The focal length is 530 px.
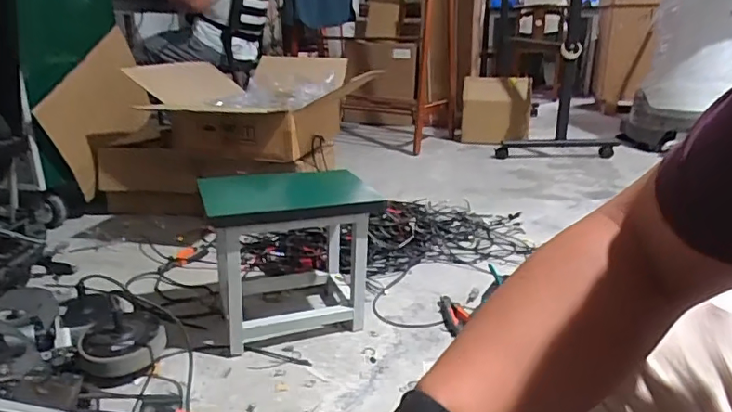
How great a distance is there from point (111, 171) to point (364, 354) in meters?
1.12

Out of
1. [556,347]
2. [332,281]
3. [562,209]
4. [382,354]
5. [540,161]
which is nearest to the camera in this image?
[556,347]

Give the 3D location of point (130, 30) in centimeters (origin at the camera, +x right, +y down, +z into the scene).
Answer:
(-104.0, -77.8, 234.6)

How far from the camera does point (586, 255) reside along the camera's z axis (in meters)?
0.35

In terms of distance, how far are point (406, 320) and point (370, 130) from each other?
1793 millimetres

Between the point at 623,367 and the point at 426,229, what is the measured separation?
3.898ft

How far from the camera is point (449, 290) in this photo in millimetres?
1289

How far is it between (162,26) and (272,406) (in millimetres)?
1883

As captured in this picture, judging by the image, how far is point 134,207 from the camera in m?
1.74

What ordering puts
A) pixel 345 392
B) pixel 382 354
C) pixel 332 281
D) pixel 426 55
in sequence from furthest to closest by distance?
pixel 426 55
pixel 332 281
pixel 382 354
pixel 345 392

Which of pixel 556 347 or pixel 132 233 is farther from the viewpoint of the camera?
pixel 132 233

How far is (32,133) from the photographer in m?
1.50

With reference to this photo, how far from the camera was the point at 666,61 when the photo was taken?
2.53 meters

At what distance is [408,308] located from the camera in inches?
48.20

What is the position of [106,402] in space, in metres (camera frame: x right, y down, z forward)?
(-0.406, 0.308, 0.831)

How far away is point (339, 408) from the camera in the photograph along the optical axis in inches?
36.12

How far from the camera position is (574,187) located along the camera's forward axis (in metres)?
2.14

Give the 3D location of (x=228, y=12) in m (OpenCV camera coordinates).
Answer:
(-0.550, -0.773, 2.119)

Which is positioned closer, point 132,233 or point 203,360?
point 203,360

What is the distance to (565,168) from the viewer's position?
2446mm

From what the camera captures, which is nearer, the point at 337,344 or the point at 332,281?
the point at 337,344

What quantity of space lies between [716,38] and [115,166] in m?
2.59

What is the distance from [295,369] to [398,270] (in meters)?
0.47
